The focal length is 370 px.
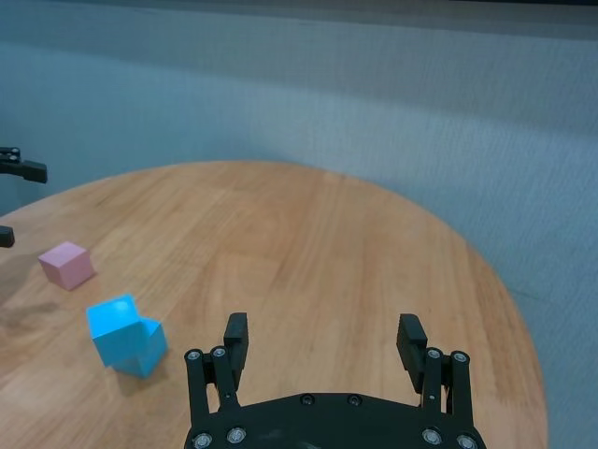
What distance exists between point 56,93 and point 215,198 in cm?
60.7

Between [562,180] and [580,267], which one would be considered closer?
[562,180]

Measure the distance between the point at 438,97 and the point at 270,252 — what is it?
0.932 feet

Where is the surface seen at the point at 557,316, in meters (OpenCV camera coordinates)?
(0.366, 0.127, 0.516)

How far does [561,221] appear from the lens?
0.456 metres

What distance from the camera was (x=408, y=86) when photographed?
0.469 m

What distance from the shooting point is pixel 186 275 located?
1.223ft

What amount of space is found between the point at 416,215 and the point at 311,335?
0.794ft

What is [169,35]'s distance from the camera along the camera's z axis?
1.991 ft

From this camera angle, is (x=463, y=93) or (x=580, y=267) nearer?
(x=463, y=93)

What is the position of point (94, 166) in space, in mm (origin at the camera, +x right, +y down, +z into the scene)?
(-503, -149, 902)

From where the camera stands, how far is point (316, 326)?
321mm

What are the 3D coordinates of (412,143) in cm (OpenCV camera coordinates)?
(15.5, -11.3, 50.2)

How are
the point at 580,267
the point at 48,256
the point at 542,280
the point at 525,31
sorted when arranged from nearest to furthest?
the point at 48,256, the point at 525,31, the point at 580,267, the point at 542,280

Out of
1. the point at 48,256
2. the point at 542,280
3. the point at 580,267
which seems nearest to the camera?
the point at 48,256

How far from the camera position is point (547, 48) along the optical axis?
38.4cm

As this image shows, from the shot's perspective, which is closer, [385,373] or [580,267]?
[385,373]

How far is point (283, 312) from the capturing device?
334mm

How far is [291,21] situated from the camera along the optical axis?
0.501 meters

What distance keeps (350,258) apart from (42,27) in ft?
2.627

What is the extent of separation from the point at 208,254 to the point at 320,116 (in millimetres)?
278

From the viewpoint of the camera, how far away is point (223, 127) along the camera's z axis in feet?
2.134

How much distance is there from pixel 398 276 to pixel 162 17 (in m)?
0.556
